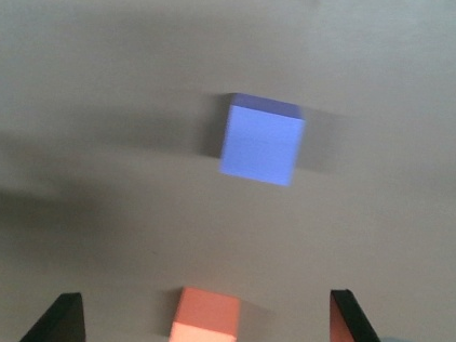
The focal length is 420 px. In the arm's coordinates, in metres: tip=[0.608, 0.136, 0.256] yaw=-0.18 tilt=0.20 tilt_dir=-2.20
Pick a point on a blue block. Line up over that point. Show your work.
Blue block: at (265, 129)
Going straight down, the gripper lands at: (239, 153)
Error right in the picture ≈ 0.021 m
Error up in the picture ≈ 0.021 m
Picture right, in the arm's axes = (cos(yaw), sin(yaw)) = (cos(-0.18), sin(-0.18)) = (0.984, -0.179)
Picture up, in the arm's axes = (-sin(yaw), cos(yaw)) = (0.179, 0.984)
Move = error right × picture right + error up × picture up = 0.021 × (0.984, -0.179) + 0.021 × (0.179, 0.984) = (0.024, 0.017) m
Target = tip + move = (0.608, 0.136) + (0.024, 0.017) = (0.632, 0.153) m
Length of the move = √(0.024² + 0.017²) = 0.029 m
Already lined up (within 0.02 m)? 0.029 ≥ 0.02, so no
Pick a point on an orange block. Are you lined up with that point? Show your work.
Orange block: at (206, 318)
Going straight down, the gripper lands at: (239, 153)
Error right in the picture ≈ -0.037 m
Error up in the picture ≈ -0.192 m
Picture right, in the arm's axes = (cos(yaw), sin(yaw)) = (cos(-0.18), sin(-0.18)) = (0.984, -0.179)
Picture up, in the arm's axes = (-sin(yaw), cos(yaw)) = (0.179, 0.984)
Move = error right × picture right + error up × picture up = -0.037 × (0.984, -0.179) + (-0.192) × (0.179, 0.984) = (-0.071, -0.182) m
Target = tip + move = (0.608, 0.136) + (-0.071, -0.182) = (0.537, -0.046) m
Length of the move = √((-0.071)² + (-0.182)²) = 0.195 m
Lined up (within 0.02 m)? 0.195 ≥ 0.02, so no
